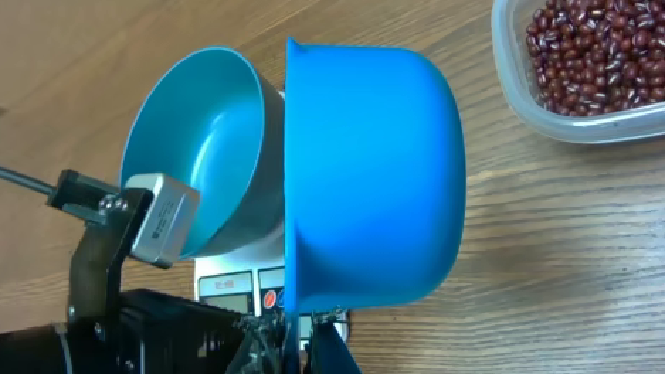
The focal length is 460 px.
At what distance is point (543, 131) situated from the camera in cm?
23.3

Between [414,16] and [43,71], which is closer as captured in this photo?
[414,16]

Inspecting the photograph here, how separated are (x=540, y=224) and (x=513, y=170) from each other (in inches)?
1.51

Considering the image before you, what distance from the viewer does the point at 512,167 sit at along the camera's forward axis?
0.304 metres

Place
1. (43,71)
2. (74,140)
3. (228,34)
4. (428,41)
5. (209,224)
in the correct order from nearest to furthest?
(428,41) → (209,224) → (228,34) → (74,140) → (43,71)

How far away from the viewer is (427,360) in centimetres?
30.4

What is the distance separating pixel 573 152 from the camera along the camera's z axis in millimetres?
286

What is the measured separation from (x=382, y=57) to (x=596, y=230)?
0.727ft

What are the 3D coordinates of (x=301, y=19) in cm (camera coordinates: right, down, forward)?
(-3.2, -16.9, 45.6)

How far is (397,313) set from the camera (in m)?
0.323

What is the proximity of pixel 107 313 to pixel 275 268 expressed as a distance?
0.175m

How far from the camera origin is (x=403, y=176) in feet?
0.301

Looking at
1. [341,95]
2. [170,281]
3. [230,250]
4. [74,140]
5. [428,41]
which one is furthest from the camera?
[74,140]

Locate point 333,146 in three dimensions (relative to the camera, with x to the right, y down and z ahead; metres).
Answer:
(0.000, -0.008, 0.090)

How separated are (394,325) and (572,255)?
12.1 cm

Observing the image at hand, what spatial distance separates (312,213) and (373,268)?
17 mm

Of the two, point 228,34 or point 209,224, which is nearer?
point 209,224

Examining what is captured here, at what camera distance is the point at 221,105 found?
406 mm

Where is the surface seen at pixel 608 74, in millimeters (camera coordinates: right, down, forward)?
(141, -58, 240)

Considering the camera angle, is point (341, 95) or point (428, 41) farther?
point (428, 41)

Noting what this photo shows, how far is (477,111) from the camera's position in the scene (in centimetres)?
32.7

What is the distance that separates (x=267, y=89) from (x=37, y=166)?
0.616 metres

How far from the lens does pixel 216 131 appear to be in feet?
1.363
